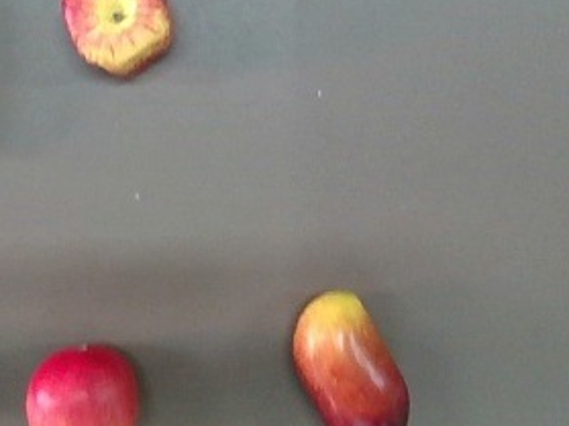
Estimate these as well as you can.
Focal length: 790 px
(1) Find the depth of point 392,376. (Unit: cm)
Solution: 55.1 cm
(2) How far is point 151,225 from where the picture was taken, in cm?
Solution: 55.7 cm
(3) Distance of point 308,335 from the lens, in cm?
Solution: 55.0 cm
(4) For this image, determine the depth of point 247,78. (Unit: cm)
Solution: 54.7 cm
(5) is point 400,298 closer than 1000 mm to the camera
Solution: yes
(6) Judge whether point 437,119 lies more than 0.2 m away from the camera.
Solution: yes
